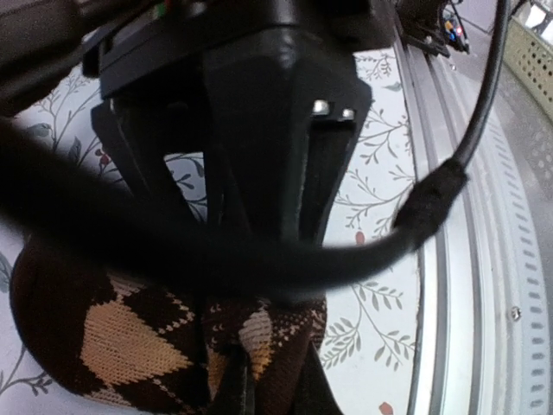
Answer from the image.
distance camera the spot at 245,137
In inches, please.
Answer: 2.3 in
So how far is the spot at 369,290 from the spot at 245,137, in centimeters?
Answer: 10.8 cm
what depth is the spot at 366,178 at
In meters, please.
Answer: 0.170 m
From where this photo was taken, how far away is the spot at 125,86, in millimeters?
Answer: 71 mm
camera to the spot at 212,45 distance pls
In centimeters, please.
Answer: 5.2 cm
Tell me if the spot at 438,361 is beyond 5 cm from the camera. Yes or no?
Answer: yes
